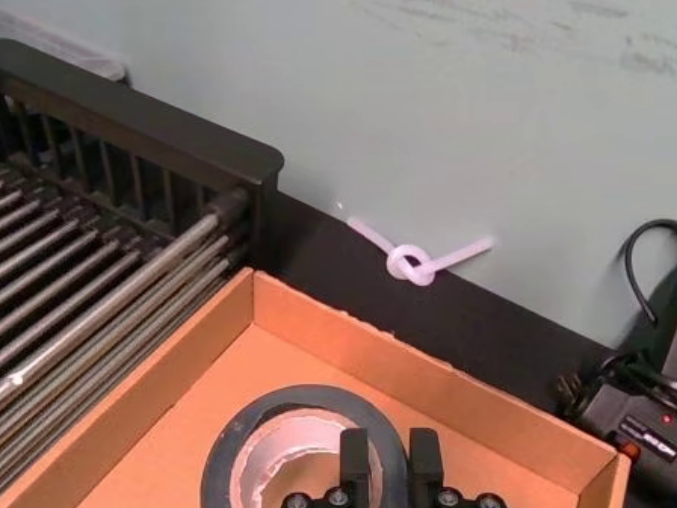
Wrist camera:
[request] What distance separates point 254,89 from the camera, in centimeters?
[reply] 39.4
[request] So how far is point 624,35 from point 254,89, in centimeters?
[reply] 22.9
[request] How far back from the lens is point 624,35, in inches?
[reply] 9.8
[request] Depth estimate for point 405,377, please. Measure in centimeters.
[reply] 29.2
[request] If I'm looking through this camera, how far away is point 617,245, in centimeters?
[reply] 30.4
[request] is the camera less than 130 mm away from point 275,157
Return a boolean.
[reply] False
